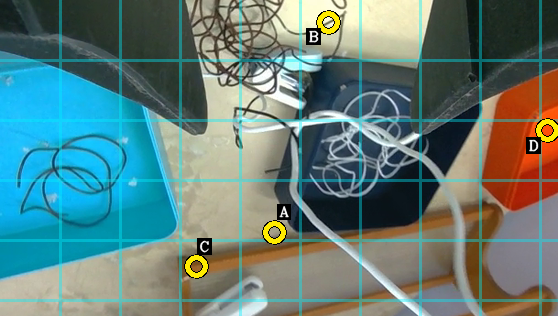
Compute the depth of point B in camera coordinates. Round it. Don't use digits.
Fourteen inches.
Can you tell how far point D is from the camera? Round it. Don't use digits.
Twenty-two inches.
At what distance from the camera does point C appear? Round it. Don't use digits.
Nineteen inches.
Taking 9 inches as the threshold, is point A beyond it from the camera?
Yes.
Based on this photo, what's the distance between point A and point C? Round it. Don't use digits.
Four inches.
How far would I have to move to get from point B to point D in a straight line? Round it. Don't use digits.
Sixteen inches.
